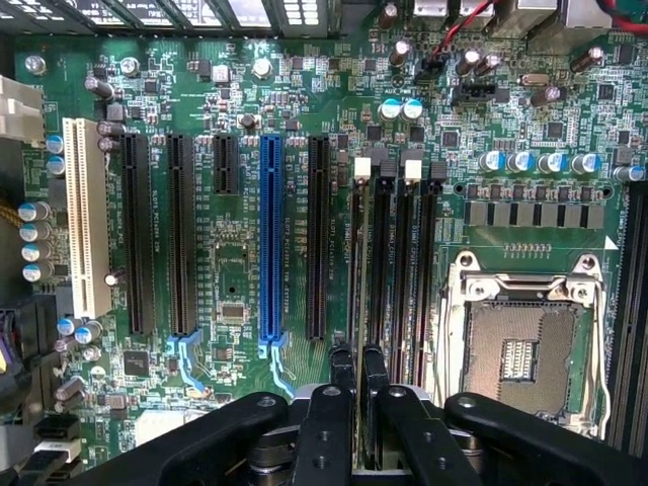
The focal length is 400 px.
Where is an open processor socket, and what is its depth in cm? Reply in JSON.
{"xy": [521, 354], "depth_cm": 18.7}
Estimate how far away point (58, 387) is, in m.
0.192
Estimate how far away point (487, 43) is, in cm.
17.0
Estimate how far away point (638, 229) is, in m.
0.178
